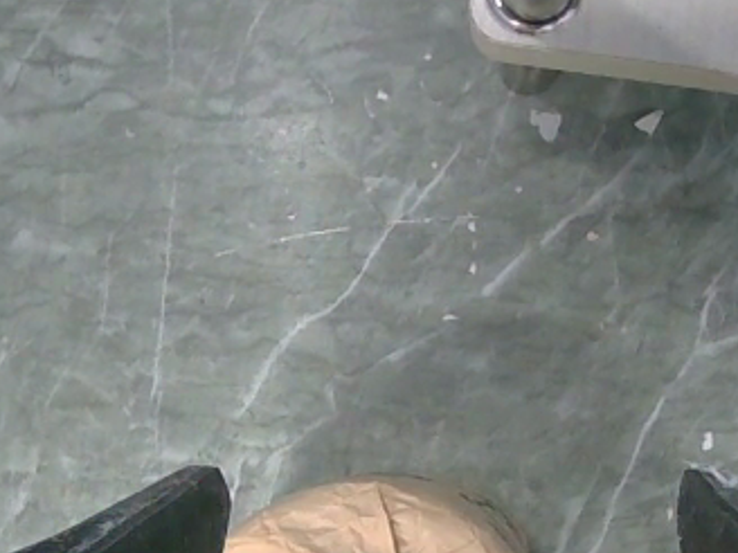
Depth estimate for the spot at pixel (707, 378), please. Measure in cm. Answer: 31.8 centimetres
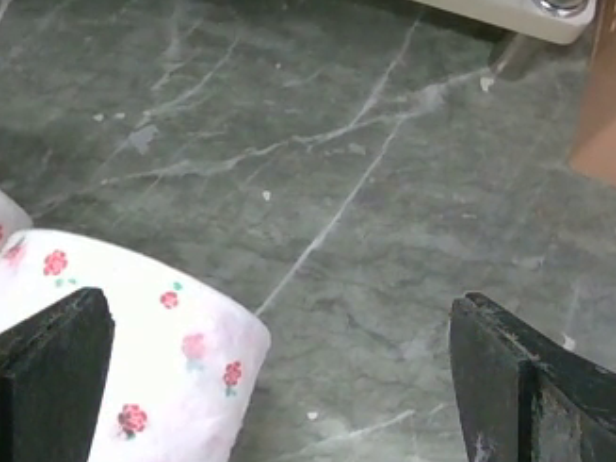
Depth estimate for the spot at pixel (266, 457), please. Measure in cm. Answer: 32.6 centimetres
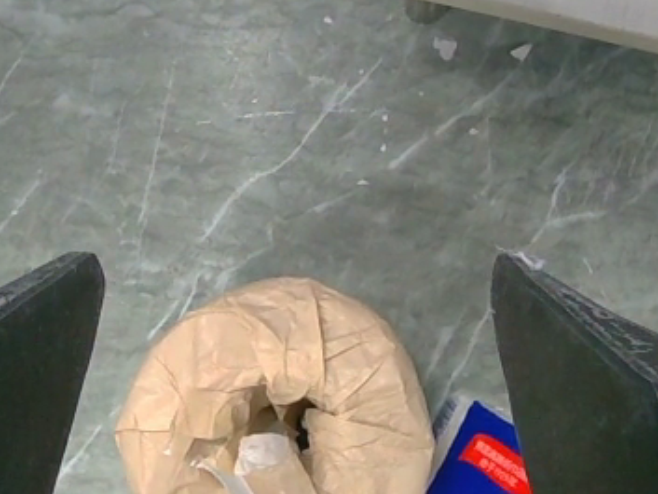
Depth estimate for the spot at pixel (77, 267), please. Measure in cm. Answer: 13.9 centimetres
